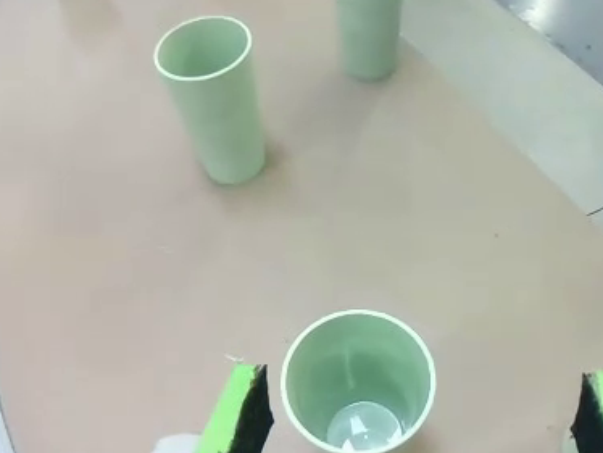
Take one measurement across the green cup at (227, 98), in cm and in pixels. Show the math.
Real size: about 7.2 cm
Endpoints: (177, 105), (255, 95)
Apparent size = sqrt((255 - 177)^2 + (105 - 95)^2) = 79 px
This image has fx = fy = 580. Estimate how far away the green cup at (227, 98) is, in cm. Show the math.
Depth = focal length * real size / apparent size = 580 * 7.2 / 79 = 52.9 cm
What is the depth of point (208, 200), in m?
0.585
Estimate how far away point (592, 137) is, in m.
1.843
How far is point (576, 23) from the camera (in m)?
2.205
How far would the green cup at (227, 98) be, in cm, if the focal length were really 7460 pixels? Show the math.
Depth = focal length * real size / apparent size = 7460 * 7.2 / 79 = 679.9 cm
